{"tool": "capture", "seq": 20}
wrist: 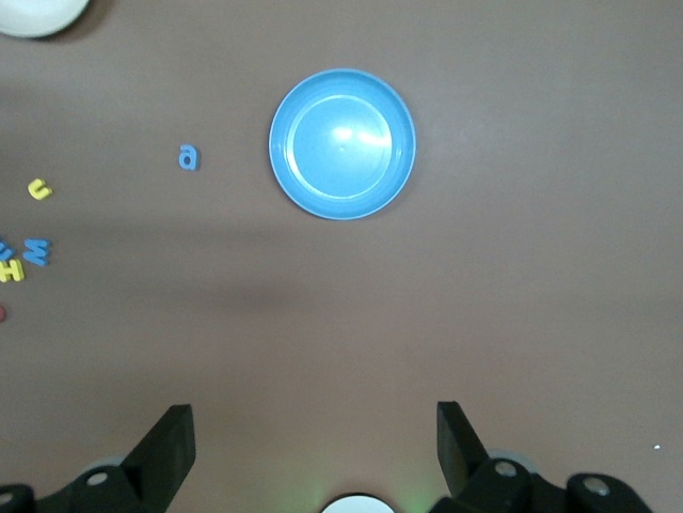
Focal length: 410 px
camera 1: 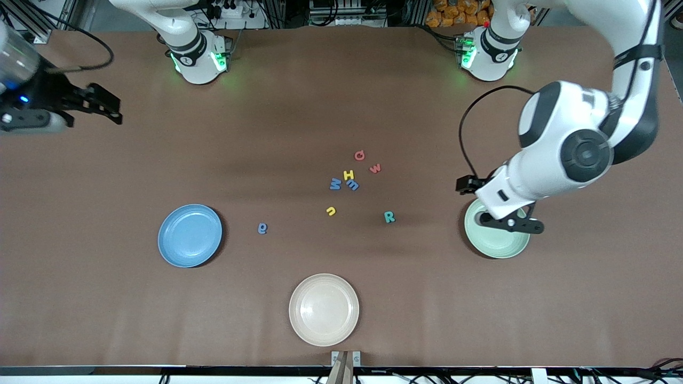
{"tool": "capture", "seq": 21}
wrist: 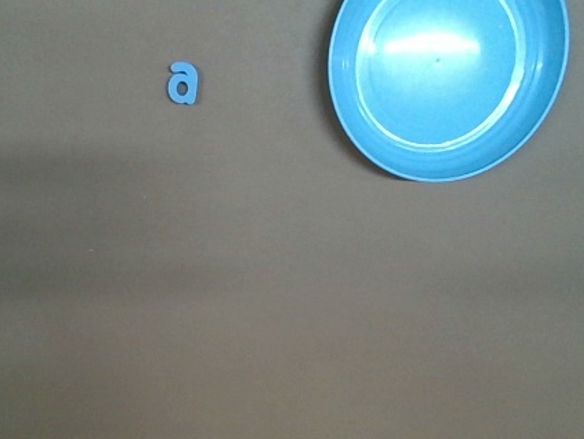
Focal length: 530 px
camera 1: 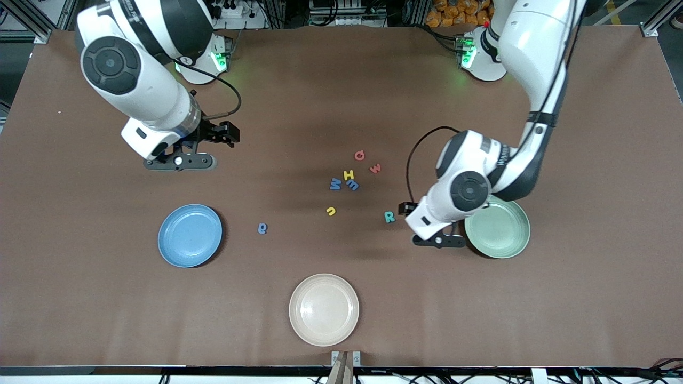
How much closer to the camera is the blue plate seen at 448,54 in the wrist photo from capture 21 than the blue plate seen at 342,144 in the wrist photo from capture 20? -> 101 mm
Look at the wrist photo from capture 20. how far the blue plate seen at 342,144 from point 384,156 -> about 62 mm
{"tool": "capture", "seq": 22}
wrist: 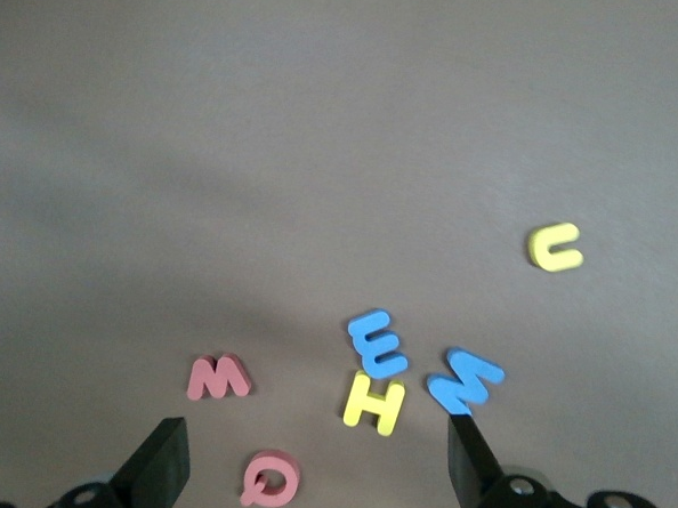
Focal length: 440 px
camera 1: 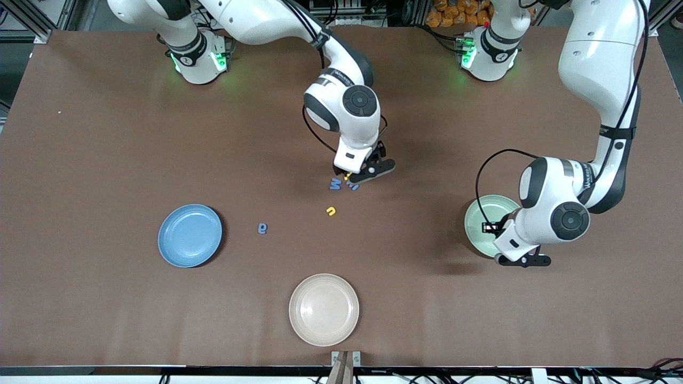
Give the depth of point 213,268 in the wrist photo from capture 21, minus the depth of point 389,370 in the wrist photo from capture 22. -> 248 mm
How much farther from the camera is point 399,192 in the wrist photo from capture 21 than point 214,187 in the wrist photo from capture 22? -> 251 mm
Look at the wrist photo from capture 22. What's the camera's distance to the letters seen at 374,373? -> about 248 mm
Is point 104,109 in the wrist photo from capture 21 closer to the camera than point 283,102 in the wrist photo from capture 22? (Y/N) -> N
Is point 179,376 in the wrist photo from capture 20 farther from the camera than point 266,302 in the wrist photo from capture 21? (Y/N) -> Y
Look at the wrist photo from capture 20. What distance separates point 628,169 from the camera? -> about 590 mm
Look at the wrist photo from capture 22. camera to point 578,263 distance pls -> about 236 mm
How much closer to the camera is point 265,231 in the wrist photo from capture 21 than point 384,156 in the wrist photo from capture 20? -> 82 mm
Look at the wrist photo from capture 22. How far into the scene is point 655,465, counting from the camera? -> about 254 mm
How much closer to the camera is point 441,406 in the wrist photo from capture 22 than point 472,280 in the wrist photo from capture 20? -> 365 mm
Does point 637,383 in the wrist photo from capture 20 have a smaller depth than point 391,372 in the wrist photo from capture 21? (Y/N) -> N
